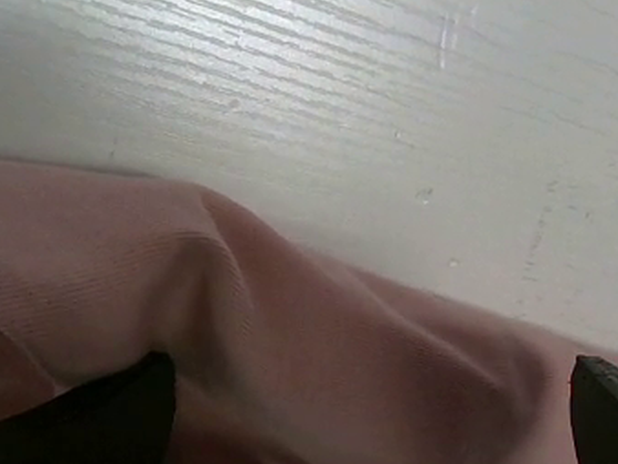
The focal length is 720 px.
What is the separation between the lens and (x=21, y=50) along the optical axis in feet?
0.44

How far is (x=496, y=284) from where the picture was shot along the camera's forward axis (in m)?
0.18

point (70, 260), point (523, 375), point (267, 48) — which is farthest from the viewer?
point (523, 375)

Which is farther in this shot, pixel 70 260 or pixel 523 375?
pixel 523 375

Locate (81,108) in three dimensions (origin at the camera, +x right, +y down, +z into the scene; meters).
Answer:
(-0.042, -0.023, 0.141)

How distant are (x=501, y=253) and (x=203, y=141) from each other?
7.9cm

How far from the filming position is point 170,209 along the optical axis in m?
0.14

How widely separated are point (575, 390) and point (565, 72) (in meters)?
0.08

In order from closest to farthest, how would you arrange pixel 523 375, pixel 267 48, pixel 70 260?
pixel 70 260 < pixel 267 48 < pixel 523 375

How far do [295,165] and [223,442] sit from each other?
6.2 centimetres

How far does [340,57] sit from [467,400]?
0.09 metres

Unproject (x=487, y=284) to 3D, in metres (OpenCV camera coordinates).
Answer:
(0.046, 0.013, 0.180)

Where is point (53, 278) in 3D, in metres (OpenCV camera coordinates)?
(-0.041, 0.008, 0.122)

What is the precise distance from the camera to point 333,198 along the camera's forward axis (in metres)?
0.16

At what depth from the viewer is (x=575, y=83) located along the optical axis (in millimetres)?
175

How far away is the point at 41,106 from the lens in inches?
5.45

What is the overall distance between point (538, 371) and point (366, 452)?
0.176ft

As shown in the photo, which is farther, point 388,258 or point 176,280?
point 388,258

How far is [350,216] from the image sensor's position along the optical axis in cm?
16.3

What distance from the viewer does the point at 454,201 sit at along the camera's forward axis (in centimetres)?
17.1

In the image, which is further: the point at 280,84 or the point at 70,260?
the point at 280,84

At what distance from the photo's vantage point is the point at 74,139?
0.14m

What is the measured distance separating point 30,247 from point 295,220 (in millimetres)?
56
